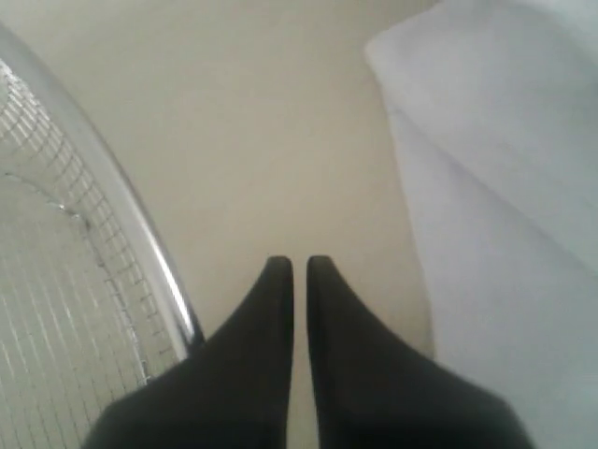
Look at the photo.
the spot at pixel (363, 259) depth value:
6.4 inches
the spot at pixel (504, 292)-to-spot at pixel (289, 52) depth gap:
1.2 inches
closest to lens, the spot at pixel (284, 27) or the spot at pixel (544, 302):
the spot at pixel (544, 302)
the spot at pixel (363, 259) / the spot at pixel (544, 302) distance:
2.3 inches
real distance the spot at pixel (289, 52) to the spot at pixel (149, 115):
2.4 inches
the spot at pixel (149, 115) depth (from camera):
7.4 inches
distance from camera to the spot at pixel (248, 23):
7.4 inches
